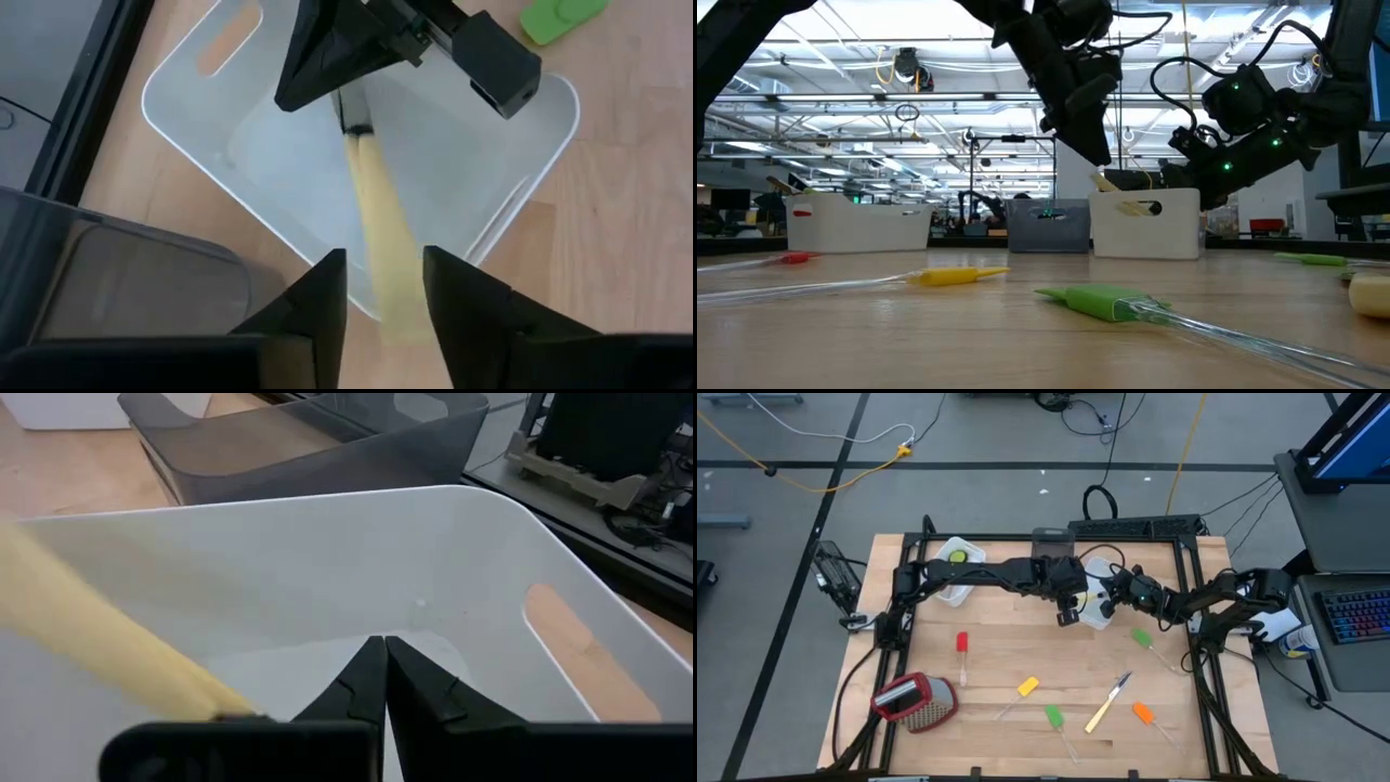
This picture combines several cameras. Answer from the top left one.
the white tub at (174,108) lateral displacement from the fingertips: left: 12 centimetres
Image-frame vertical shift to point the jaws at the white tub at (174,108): up
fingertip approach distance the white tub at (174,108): 12 centimetres
